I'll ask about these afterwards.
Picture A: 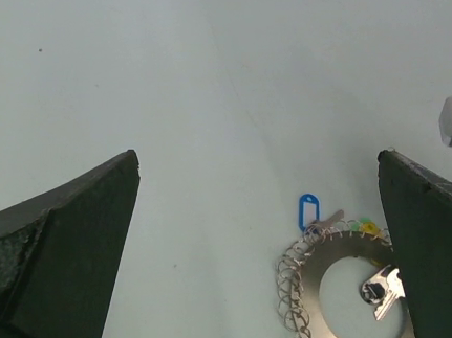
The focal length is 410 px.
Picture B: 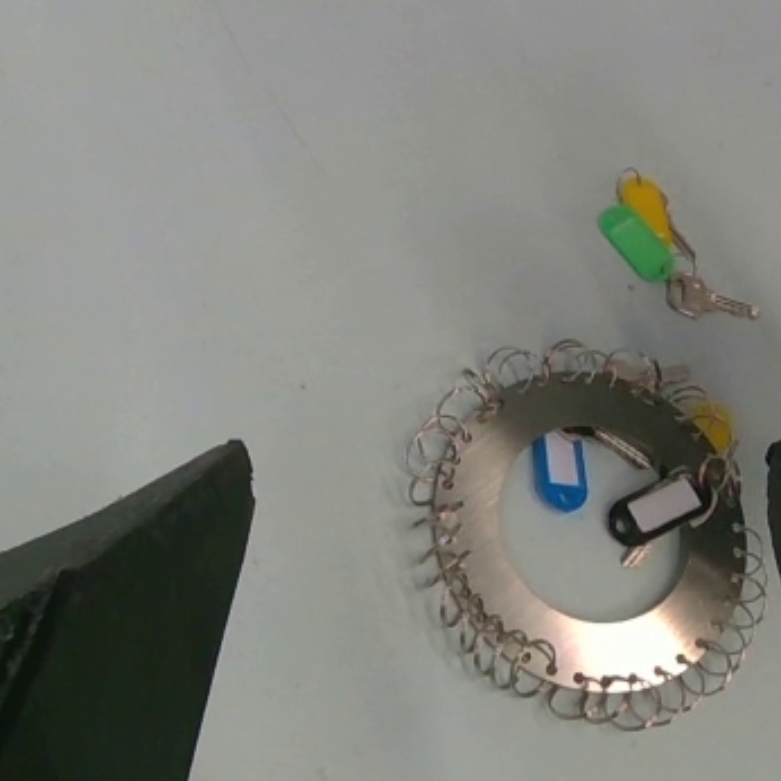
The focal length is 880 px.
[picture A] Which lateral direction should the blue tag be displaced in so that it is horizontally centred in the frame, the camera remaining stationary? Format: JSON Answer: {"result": "left"}
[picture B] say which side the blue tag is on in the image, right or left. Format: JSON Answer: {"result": "right"}
